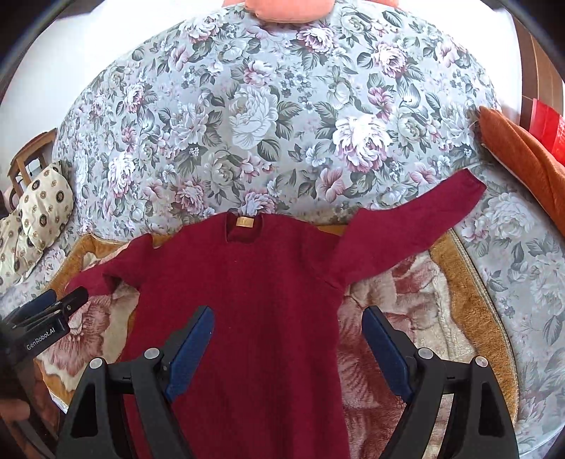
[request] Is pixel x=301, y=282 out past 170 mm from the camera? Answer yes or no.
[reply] yes
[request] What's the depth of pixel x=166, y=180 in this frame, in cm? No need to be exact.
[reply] Roughly 43 cm.
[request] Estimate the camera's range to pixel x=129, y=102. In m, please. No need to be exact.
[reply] Close to 0.35 m.
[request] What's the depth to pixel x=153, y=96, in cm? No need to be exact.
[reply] Pixel x=153, y=96 sits about 35 cm away.
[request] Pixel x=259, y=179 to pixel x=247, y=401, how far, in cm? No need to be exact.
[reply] Looks like 38 cm.
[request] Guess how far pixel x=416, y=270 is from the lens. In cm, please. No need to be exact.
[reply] Its depth is about 30 cm.
